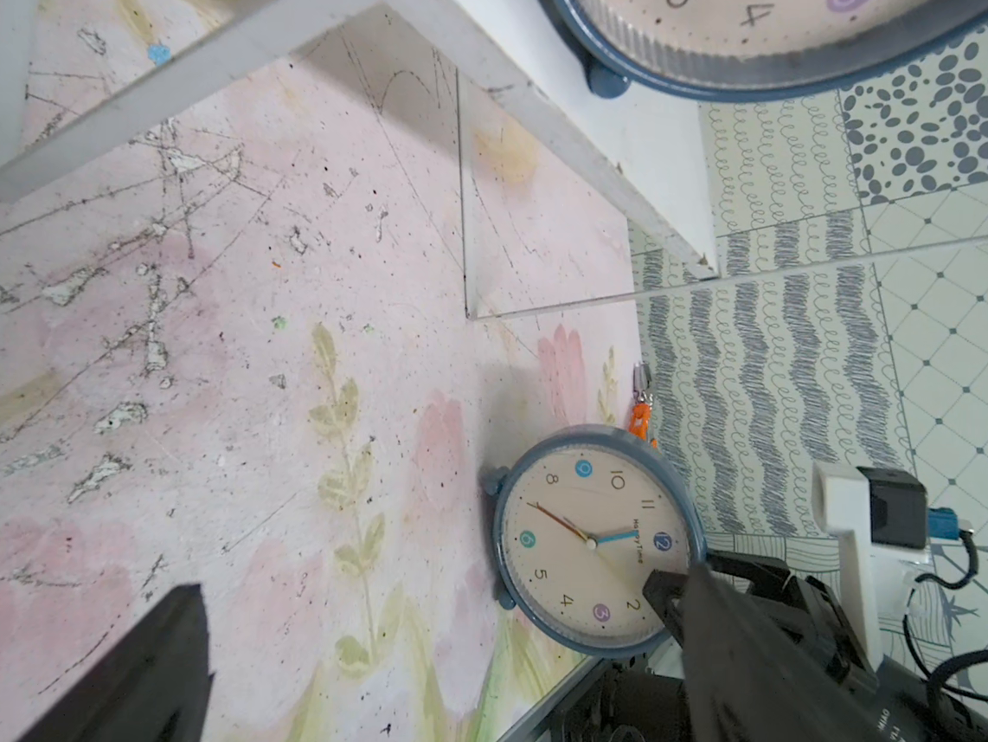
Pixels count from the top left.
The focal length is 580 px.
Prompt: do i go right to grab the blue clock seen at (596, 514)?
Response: Yes.

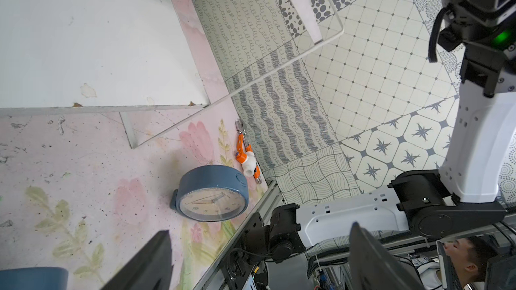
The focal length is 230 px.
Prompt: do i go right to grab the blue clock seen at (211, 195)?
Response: No.

